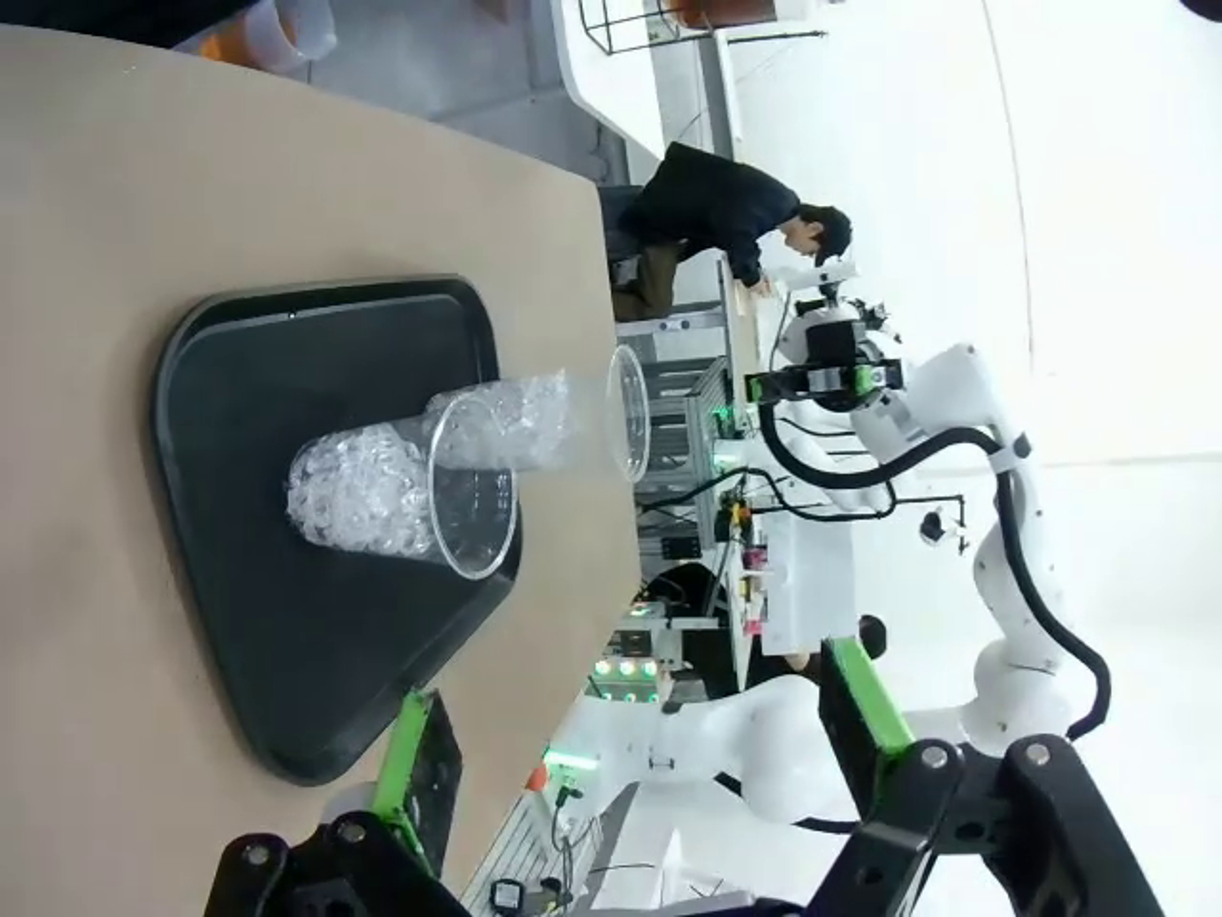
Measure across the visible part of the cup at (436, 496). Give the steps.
Physical size ≈ 12.2 cm
Edges: (303, 535), (514, 475)
Apparent size = √((514 - 303)² + (535 - 475)²) = 219 px
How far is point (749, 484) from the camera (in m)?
3.156
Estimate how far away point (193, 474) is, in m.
0.283
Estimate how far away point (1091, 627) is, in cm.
383.4
